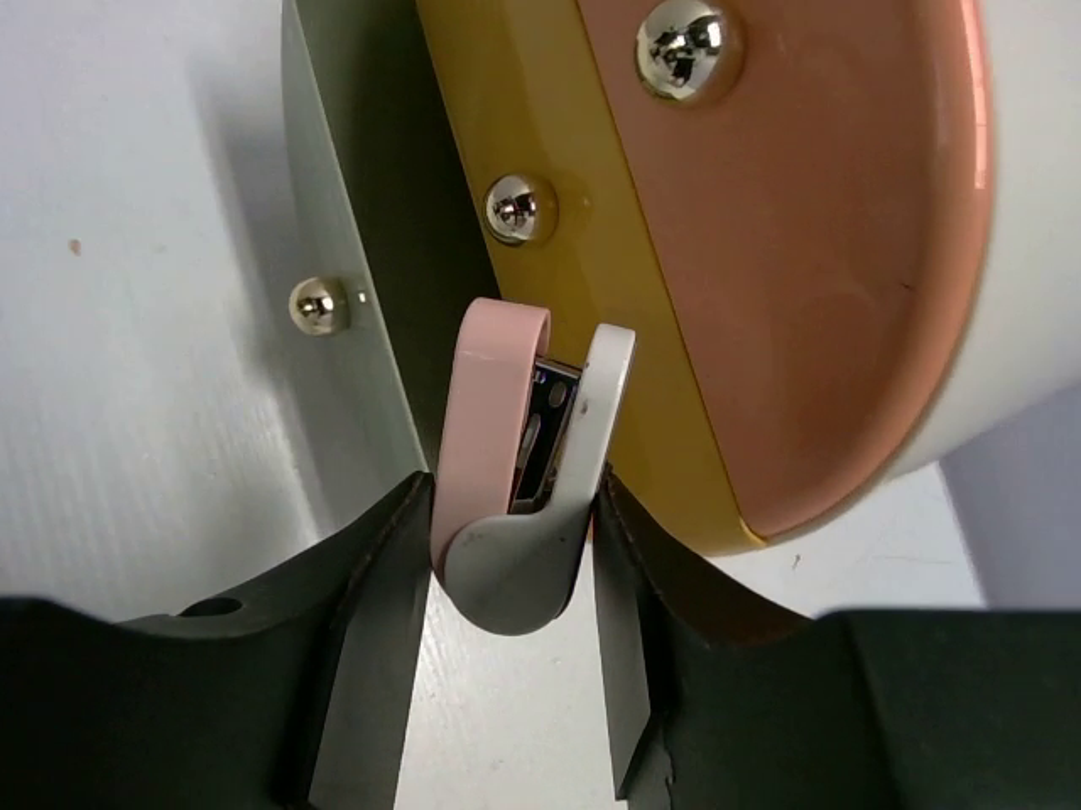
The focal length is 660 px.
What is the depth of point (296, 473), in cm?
28.5
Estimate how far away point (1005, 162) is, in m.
0.110
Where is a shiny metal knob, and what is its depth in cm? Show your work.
Location: (688, 49)
Edge pixels: (635, 51), (744, 51)
Size in pixels = 744 - 635 = 109 px
Real size ~ 2.2 cm
Depth = focal length * real size / size in pixels = 660 * 2.2 / 109 = 13.3 cm
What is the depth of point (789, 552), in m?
0.414
